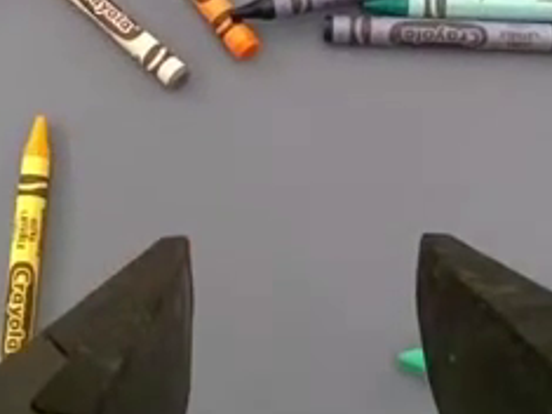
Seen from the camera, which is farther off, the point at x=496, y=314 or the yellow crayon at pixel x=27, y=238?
The yellow crayon at pixel x=27, y=238.
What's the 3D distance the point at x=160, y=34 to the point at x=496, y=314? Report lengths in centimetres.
17.8 centimetres.
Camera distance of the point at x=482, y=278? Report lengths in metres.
0.091 metres.
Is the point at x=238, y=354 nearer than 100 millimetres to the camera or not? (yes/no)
No.
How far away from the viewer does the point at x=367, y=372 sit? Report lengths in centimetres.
21.6 centimetres.
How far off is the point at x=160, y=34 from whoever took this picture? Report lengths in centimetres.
23.6 centimetres.
